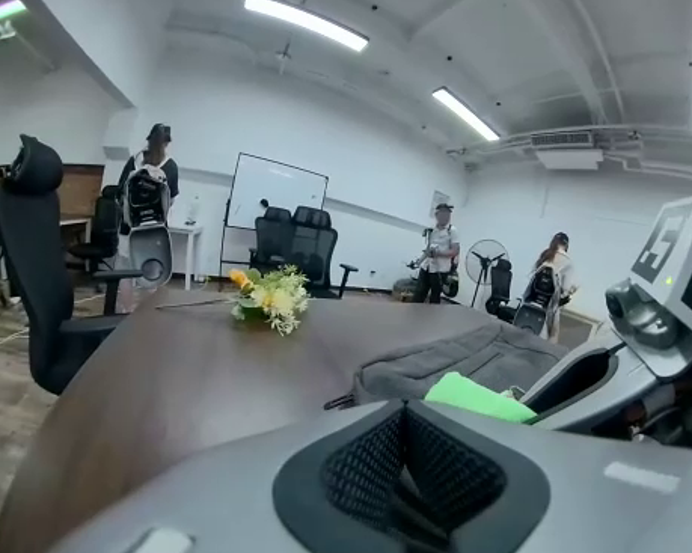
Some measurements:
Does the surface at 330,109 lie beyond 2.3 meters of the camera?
Yes
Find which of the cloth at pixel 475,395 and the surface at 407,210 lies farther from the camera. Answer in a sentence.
In terms of distance to the camera, between the cloth at pixel 475,395 and the surface at 407,210 the larger belongs to the surface at 407,210.
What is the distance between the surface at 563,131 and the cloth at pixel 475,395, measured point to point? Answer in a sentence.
Between the surface at 563,131 and the cloth at pixel 475,395, the distance is 3.71 meters.
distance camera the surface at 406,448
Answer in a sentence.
The surface at 406,448 lies at roughly 0.09 meters from the camera.
